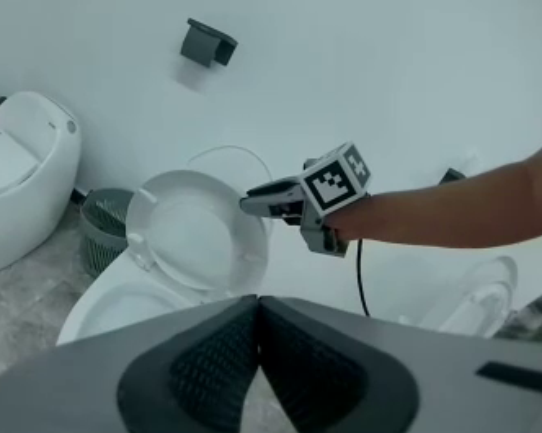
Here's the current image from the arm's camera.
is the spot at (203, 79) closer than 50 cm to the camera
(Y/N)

N.

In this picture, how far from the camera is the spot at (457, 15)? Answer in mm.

Around 621 mm.

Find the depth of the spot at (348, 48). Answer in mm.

Around 743 mm.

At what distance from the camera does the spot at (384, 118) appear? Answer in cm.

Around 83.9 cm.

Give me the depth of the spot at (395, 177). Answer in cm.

Around 93.0 cm.

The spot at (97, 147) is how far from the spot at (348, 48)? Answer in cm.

Around 122.5 cm.

